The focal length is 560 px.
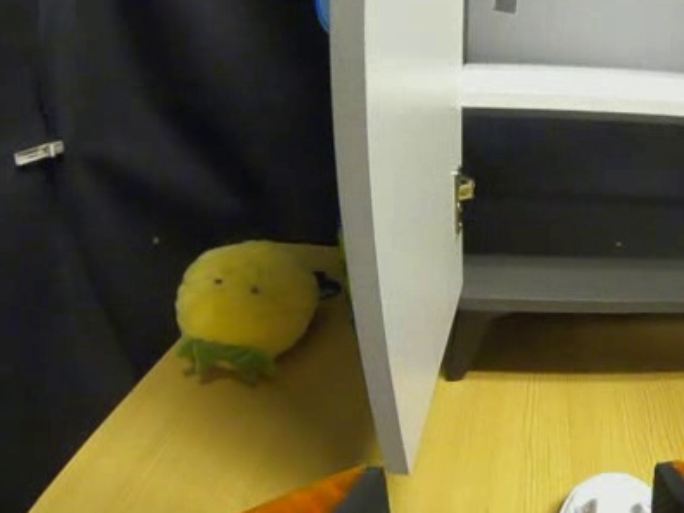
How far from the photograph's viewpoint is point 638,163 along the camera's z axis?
638 mm

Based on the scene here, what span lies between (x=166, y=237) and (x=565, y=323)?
70.2 cm

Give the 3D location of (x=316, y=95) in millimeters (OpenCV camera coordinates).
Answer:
(-47, -267, 796)

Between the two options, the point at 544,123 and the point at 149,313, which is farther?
the point at 149,313

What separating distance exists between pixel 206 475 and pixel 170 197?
0.600 m

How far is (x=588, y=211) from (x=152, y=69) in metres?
0.734

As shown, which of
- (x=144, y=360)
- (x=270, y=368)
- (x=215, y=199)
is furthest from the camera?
(x=144, y=360)

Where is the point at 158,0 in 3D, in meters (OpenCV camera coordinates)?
(-0.340, -0.454, 0.796)

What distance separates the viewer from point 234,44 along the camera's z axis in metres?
0.795

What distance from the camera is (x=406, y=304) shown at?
292mm

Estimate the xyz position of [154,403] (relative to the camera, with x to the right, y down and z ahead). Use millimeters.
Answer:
(-216, 179, 567)

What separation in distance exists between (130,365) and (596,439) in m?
0.924

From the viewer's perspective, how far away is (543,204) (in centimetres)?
66.6

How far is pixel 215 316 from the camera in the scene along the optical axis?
0.605 meters

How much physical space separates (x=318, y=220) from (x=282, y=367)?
1.136 ft

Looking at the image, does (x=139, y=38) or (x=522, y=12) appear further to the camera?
(x=139, y=38)

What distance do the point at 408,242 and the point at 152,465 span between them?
0.377 meters

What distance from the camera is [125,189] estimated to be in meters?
0.935

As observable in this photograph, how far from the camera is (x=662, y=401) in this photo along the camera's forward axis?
0.466 m

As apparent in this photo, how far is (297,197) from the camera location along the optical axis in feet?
2.889

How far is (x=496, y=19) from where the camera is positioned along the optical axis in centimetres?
62.6

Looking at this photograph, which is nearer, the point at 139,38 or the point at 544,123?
the point at 544,123

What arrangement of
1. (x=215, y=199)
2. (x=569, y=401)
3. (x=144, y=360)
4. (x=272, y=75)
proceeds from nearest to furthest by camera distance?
(x=569, y=401) → (x=272, y=75) → (x=215, y=199) → (x=144, y=360)
